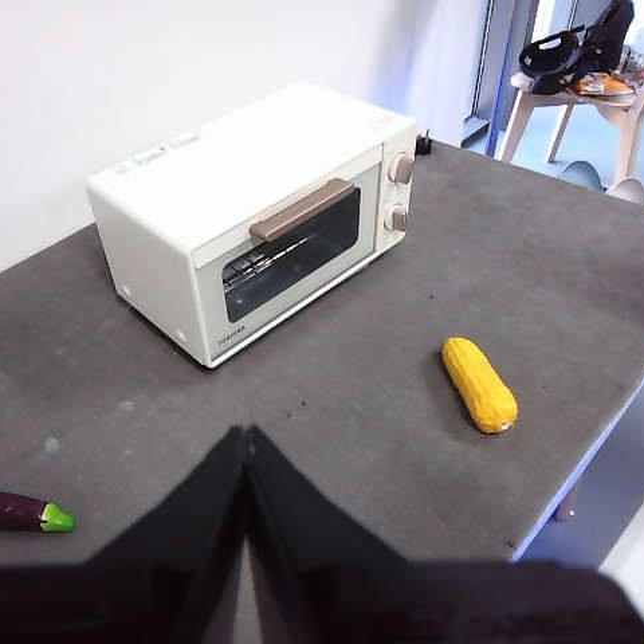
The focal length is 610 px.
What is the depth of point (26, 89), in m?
0.834
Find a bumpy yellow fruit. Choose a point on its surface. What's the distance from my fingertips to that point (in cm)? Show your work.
Where the fingertips would meet: pixel (248, 469), depth ~ 12.3 cm
Bumpy yellow fruit: pixel (491, 403), depth ~ 62.7 cm
Ahead = object depth - fingertip depth = 62.7 - 12.3 = 50.4 cm
Right of the fingertips ~ 25.4 cm
Down from the fingertips ~ 5.3 cm
Distance = sqrt(ahead**2 + right**2 + down**2) = sqrt(50.4**2 + 25.4**2 + 5.3**2) = 56.7 cm
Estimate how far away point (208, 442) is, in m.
0.671
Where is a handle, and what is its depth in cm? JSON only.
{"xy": [297, 213], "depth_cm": 63.1}
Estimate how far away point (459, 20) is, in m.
1.548
